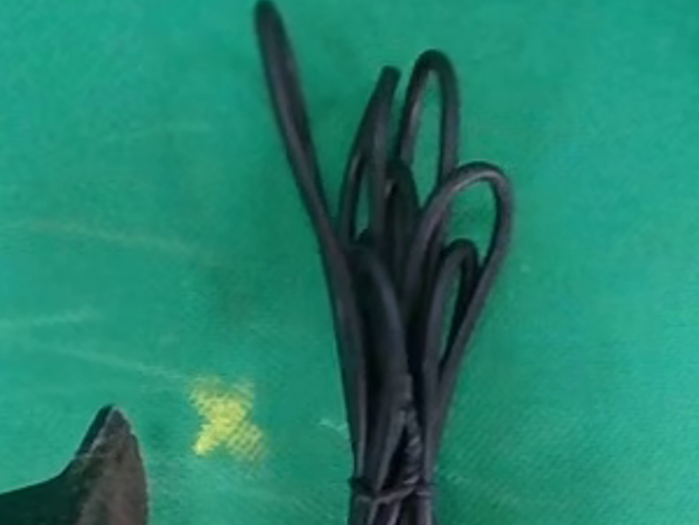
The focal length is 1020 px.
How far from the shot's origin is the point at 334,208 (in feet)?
0.571

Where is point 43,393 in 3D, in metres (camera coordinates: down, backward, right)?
(0.022, -0.169, -0.051)

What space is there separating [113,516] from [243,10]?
0.284 feet

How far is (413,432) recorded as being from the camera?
168mm

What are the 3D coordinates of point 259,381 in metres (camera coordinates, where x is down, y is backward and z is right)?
(0.020, -0.173, -0.015)

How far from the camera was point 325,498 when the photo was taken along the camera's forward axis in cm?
17.4

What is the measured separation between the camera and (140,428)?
0.561 ft

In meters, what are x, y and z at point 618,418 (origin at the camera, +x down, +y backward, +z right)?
(0.028, -0.179, 0.048)

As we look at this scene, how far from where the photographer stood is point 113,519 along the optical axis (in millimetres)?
129

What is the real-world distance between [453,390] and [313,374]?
2.4 cm

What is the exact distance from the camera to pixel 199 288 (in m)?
0.172

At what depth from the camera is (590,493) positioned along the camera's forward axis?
17.8 centimetres

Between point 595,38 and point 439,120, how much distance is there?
31 mm

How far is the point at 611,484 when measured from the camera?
0.586 feet

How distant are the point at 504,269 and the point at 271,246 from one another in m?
0.040

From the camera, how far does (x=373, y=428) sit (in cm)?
16.8

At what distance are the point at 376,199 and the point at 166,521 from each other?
2.56 inches
